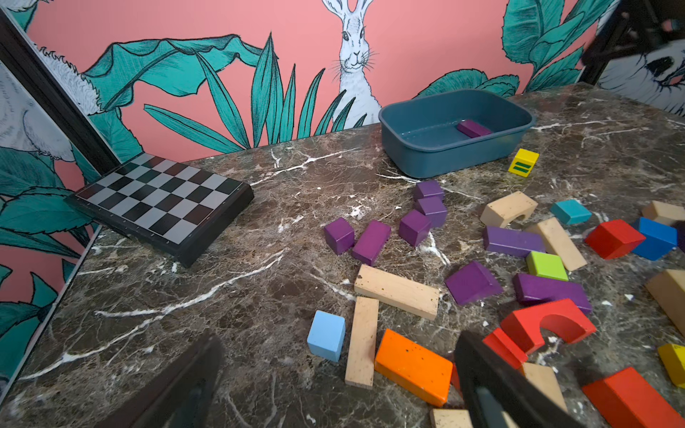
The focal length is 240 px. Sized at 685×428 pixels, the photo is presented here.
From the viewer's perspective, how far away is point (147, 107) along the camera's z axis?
46.1cm

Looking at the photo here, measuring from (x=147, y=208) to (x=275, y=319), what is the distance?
26.6 cm

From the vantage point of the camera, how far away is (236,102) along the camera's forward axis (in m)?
0.495

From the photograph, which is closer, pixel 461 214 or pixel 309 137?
pixel 461 214

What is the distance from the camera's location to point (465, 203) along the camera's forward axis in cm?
36.6

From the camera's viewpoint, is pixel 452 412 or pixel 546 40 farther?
pixel 546 40

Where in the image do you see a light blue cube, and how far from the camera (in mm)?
[325,336], 221 mm

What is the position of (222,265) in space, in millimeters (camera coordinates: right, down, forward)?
(-151, 72, 319)

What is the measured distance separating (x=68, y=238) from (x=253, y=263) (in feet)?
1.107

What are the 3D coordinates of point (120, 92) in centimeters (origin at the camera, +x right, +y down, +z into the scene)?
(-39.3, -19.7, 43.6)

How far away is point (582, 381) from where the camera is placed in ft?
0.688

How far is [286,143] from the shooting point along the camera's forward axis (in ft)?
1.716

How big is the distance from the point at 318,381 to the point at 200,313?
154 mm

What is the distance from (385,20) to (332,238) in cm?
43.4

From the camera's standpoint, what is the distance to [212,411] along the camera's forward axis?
0.213m

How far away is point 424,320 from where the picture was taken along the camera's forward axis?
9.97 inches

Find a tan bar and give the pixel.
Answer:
[363, 341]

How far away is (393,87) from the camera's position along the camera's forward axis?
561 millimetres

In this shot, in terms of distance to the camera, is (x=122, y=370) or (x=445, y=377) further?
(x=122, y=370)
